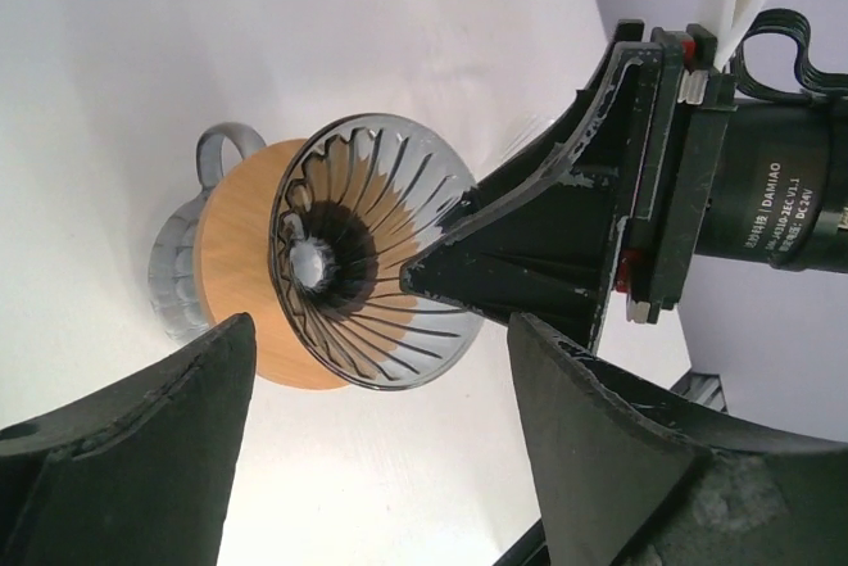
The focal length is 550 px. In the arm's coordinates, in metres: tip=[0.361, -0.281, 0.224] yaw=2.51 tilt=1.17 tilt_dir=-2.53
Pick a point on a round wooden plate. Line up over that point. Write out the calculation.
Round wooden plate: at (235, 289)
Going straight down, the gripper lands at: (161, 344)
Offset right in the picture ≈ 0.000 m
Offset up in the picture ≈ 0.021 m
Picture right, in the arm's axes = (cos(yaw), sin(yaw)) = (cos(2.51), sin(2.51)) = (-0.807, 0.590)
Picture up, in the arm's axes = (-sin(yaw), cos(yaw)) = (-0.590, -0.807)
Move = offset right × picture right + offset up × picture up = 0.000 × (-0.807, 0.590) + 0.021 × (-0.590, -0.807) = (-0.012, -0.017) m
Goal = tip + move = (0.361, -0.281) + (-0.012, -0.017) = (0.349, -0.298) m
Distance to move = √((-0.012)² + (-0.017)²) = 0.021 m
Lined up to begin with (within 0.02 m)? 0.021 ≥ 0.02, so no
